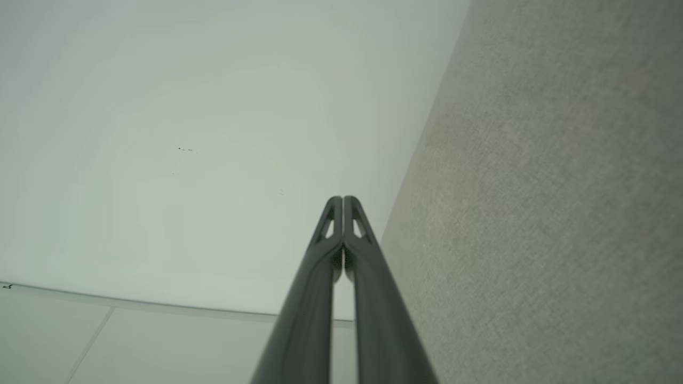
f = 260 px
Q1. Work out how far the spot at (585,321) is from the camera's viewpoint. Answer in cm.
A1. About 12.8 cm

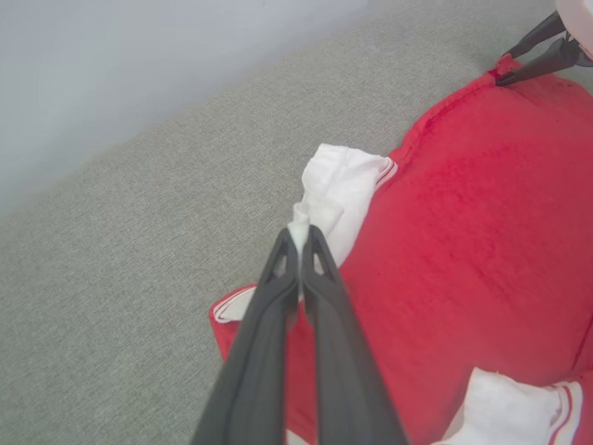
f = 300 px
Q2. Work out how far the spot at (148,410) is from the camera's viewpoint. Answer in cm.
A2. About 19.8 cm

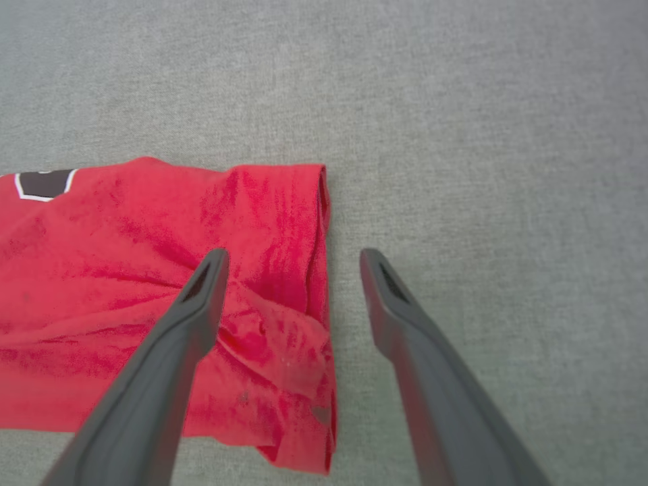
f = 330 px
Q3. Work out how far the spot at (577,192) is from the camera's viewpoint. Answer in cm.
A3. About 15.2 cm

